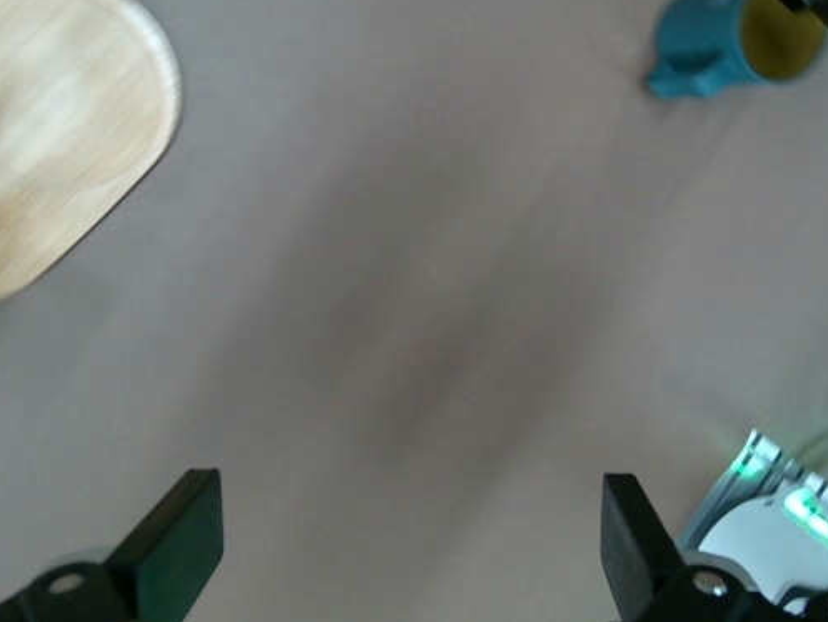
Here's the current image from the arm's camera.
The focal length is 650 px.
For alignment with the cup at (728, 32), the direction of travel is right.
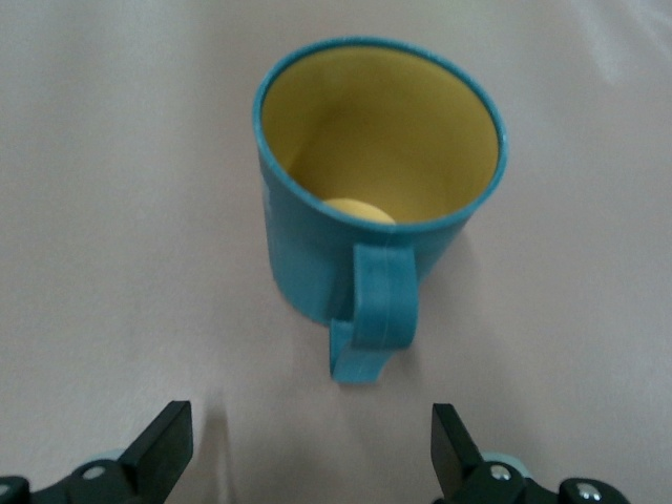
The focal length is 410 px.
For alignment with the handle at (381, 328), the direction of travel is right.
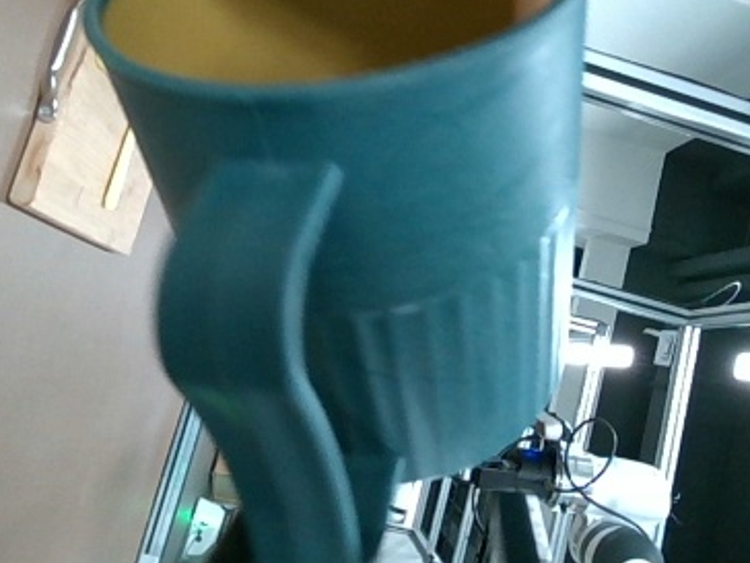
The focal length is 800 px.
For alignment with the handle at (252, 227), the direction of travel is left.
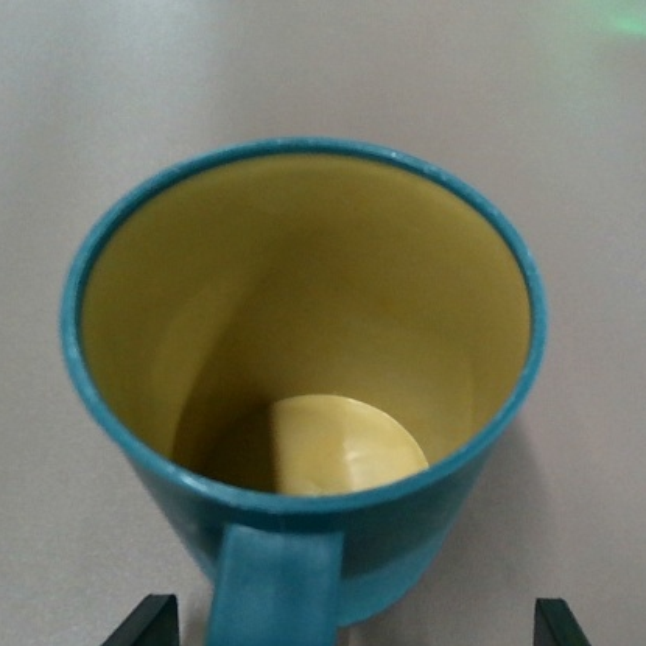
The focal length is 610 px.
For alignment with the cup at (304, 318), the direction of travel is left.
